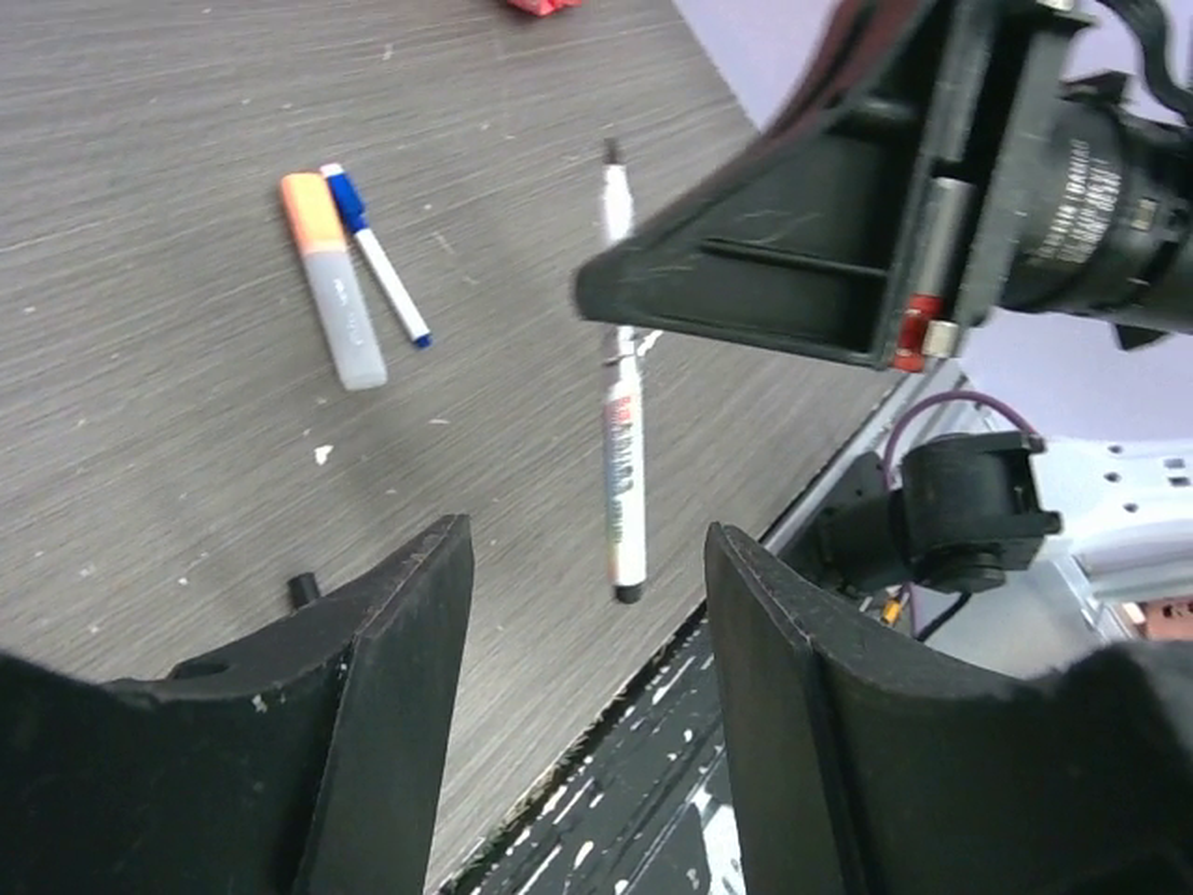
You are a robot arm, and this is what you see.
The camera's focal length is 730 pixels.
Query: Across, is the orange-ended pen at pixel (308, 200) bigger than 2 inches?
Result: no
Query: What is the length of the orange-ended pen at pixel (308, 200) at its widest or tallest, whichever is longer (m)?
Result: 0.117
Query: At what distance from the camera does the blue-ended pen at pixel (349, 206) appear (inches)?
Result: 15.3
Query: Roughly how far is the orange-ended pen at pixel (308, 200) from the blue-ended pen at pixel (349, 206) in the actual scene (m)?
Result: 0.024
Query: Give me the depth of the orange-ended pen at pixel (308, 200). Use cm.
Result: 37.1
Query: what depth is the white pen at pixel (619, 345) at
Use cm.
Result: 20.2
